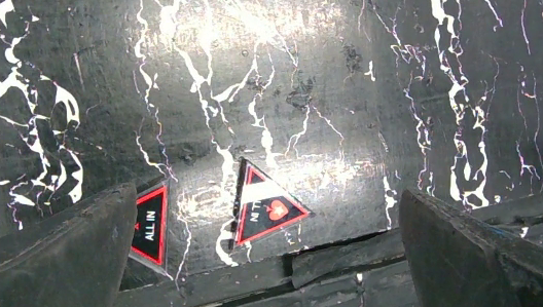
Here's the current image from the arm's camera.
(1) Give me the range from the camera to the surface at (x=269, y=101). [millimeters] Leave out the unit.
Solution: 334
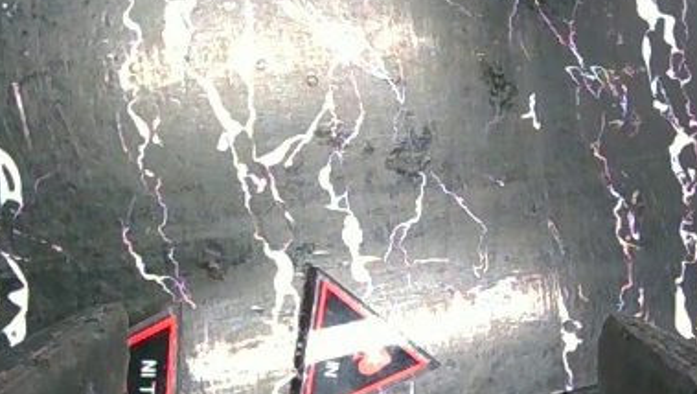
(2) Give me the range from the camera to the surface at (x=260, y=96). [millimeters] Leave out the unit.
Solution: 333
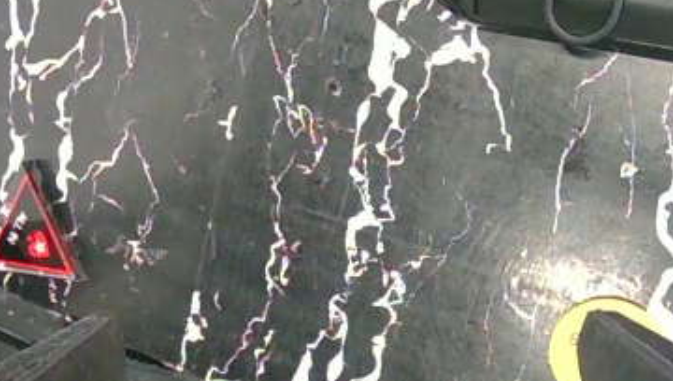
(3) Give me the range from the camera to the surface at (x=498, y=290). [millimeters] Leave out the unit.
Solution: 347
